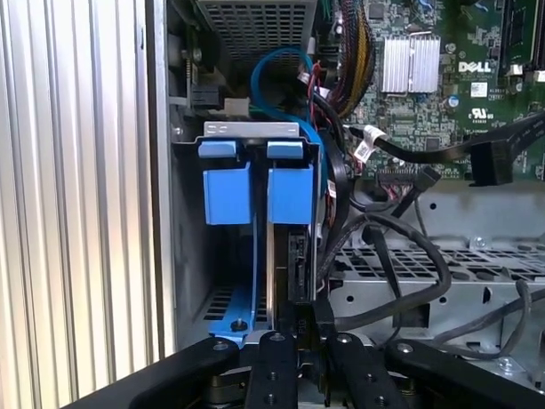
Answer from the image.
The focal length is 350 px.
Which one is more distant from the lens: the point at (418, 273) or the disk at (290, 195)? point at (418, 273)
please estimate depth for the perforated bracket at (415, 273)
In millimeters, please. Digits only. 243
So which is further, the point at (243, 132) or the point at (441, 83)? point at (441, 83)
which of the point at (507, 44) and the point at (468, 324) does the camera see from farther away point at (507, 44)
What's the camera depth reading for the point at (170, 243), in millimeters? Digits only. 159
